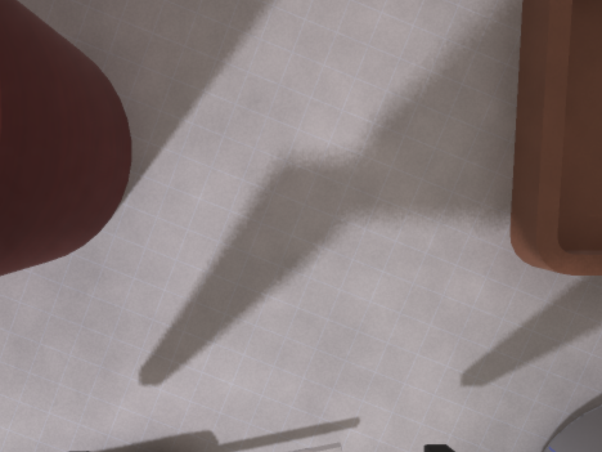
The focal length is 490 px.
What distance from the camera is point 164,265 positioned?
16.8 centimetres

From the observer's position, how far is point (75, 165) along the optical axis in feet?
0.385

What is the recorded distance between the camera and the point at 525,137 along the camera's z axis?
0.168m

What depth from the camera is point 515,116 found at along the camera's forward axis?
0.572 feet

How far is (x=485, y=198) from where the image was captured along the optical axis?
175 mm

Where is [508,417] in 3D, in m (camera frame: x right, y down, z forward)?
(0.074, 0.069, 0.181)

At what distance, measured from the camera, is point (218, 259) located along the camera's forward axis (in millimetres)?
170

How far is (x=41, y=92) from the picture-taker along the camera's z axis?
0.322ft

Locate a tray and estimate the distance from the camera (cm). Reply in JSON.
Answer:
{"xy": [600, 113], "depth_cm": 17.3}

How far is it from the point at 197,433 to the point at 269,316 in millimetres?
50

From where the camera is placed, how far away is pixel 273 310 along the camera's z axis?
0.564 feet

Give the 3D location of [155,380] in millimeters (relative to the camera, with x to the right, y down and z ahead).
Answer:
(-52, 55, 170)

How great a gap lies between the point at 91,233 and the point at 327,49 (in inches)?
3.93

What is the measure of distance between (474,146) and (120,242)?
126 mm

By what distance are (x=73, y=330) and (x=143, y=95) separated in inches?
3.36
